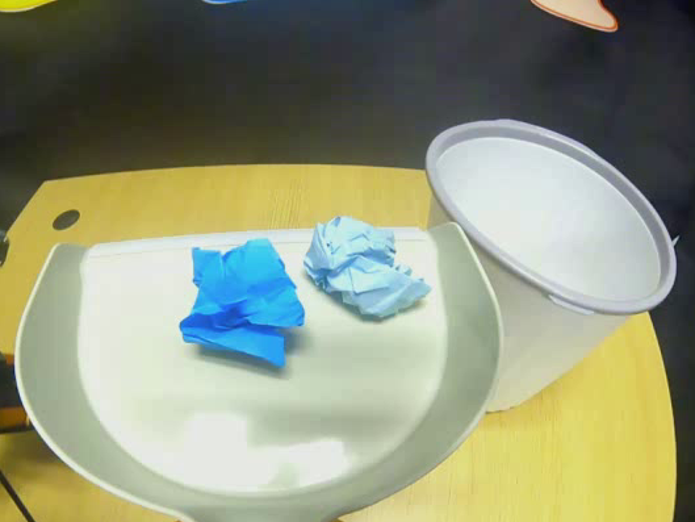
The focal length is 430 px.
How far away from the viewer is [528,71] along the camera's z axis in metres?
0.538

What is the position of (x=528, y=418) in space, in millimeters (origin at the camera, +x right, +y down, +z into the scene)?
(203, 178, 396)

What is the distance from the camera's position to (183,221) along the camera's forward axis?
0.582 meters

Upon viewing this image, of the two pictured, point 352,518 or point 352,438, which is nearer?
point 352,438

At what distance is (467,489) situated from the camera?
0.341 meters

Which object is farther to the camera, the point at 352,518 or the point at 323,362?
the point at 352,518

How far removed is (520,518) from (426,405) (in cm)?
30.1

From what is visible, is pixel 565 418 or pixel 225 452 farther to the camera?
pixel 565 418

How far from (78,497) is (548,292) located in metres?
0.471

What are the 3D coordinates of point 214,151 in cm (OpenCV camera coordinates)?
(-21.0, -21.3, 65.9)

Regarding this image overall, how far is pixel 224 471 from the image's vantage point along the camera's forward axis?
0.439 feet

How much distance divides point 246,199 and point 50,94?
400 mm

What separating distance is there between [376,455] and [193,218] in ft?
1.720

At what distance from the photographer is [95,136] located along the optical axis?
599mm

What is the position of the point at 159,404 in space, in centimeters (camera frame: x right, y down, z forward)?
(-7.5, 6.4, 14.8)

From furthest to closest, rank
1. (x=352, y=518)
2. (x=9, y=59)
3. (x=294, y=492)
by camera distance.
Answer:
1. (x=9, y=59)
2. (x=352, y=518)
3. (x=294, y=492)

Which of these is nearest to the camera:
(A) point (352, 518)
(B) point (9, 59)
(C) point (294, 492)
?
(C) point (294, 492)

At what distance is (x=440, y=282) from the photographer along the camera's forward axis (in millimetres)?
196

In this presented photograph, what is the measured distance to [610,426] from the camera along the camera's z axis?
38.8 cm

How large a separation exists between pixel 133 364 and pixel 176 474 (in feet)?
0.188

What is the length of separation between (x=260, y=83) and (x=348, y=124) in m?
0.150

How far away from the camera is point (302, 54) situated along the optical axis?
53.0cm

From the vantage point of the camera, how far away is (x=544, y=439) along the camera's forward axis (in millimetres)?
378
